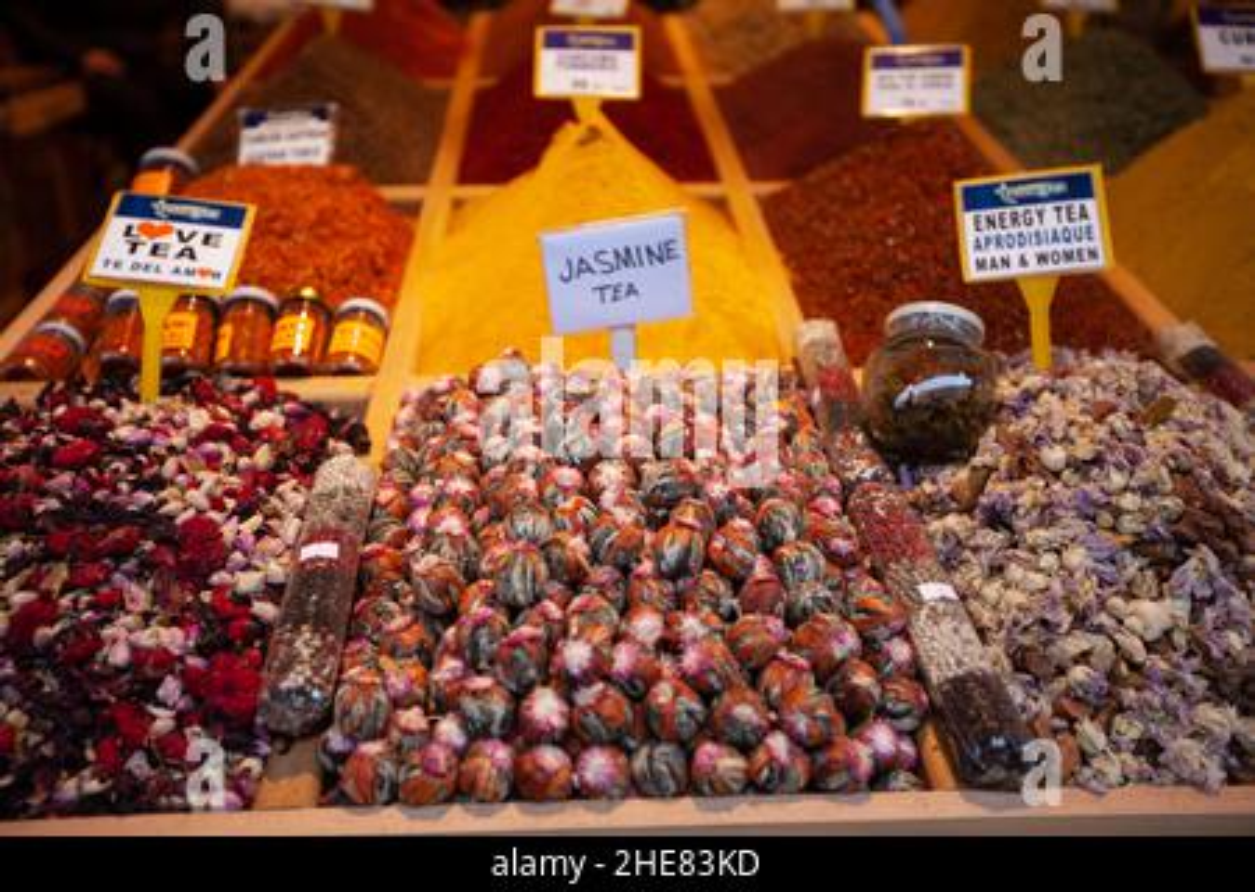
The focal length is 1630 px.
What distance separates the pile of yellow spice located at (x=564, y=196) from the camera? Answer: 1.27 m
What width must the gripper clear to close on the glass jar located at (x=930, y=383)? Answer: 0.08 m
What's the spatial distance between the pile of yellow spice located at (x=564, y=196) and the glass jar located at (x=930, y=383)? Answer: 0.37 m
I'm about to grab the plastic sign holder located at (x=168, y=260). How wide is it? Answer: 0.10 m
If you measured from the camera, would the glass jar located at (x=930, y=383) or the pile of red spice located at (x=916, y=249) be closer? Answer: the glass jar
